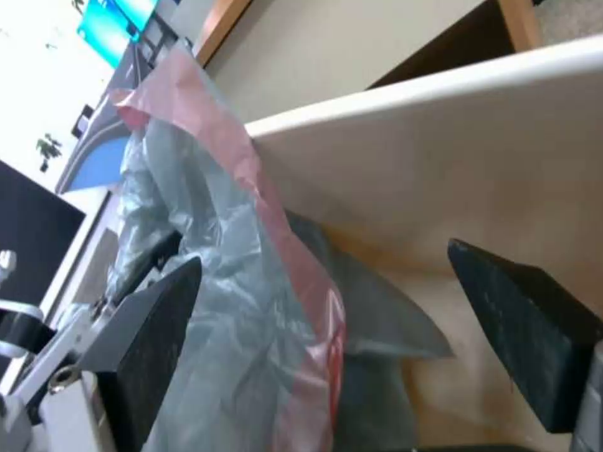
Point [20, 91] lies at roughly 467.5cm from the camera.
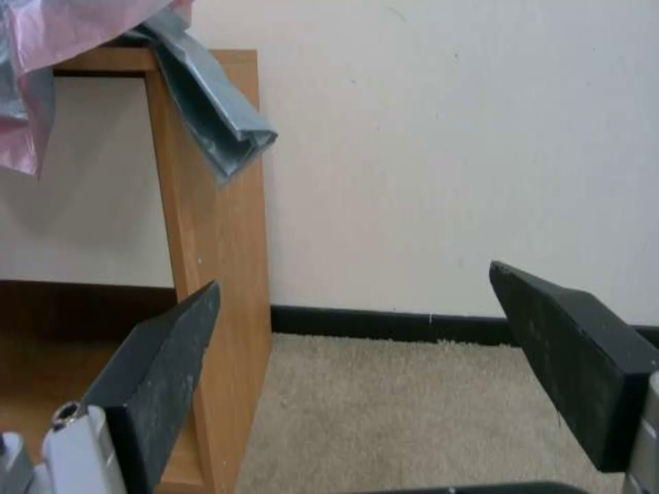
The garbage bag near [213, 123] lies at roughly 29.5cm from the camera.
